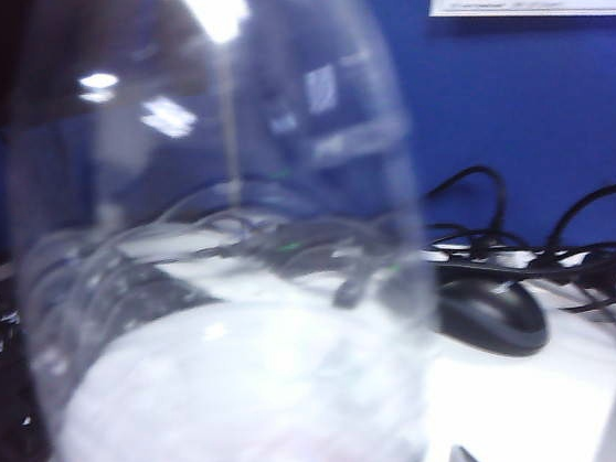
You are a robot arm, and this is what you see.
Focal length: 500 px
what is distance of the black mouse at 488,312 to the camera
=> 0.293 meters
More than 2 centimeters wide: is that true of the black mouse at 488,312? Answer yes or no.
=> yes
